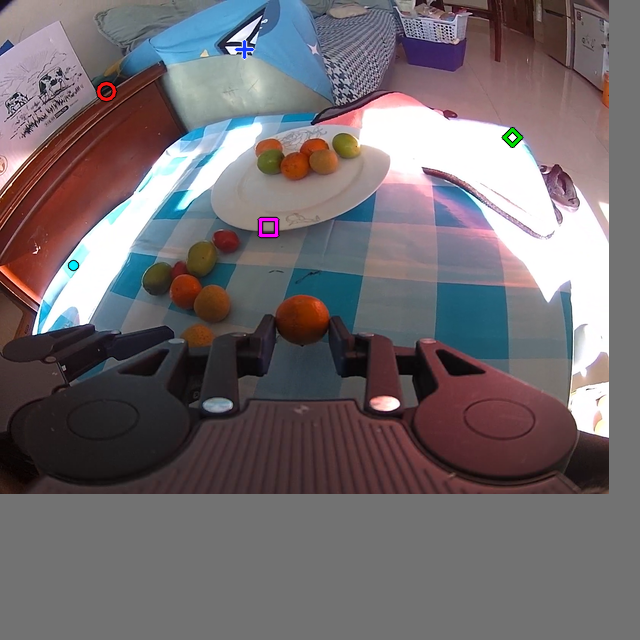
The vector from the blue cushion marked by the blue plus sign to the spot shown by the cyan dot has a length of 43.7 cm.
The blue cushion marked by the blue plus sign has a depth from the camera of 36.6 cm.
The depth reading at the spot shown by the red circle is 47.8 cm.
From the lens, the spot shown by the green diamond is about 28.0 cm away.
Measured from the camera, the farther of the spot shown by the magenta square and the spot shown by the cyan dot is the spot shown by the cyan dot.
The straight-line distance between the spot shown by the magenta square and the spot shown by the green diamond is 34.5 cm.
